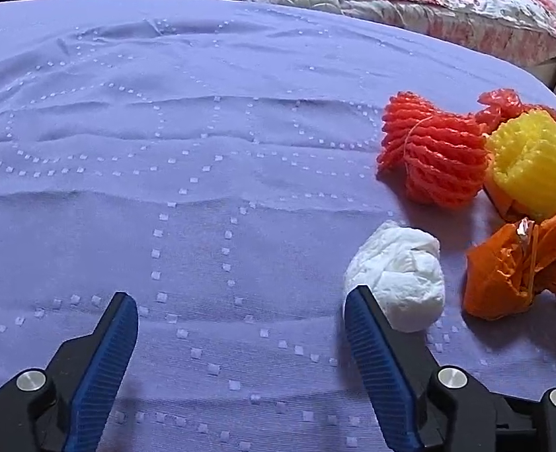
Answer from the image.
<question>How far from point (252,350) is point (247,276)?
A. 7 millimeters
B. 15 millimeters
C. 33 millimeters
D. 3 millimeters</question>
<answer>C. 33 millimeters</answer>
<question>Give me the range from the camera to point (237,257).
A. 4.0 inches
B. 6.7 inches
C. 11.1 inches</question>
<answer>B. 6.7 inches</answer>
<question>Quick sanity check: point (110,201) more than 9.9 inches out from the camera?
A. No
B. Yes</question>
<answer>A. No</answer>
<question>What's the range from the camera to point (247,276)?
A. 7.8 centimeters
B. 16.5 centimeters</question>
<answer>B. 16.5 centimeters</answer>
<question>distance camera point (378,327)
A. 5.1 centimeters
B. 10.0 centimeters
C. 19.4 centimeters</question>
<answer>B. 10.0 centimeters</answer>
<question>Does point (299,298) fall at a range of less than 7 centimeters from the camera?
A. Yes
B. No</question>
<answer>B. No</answer>
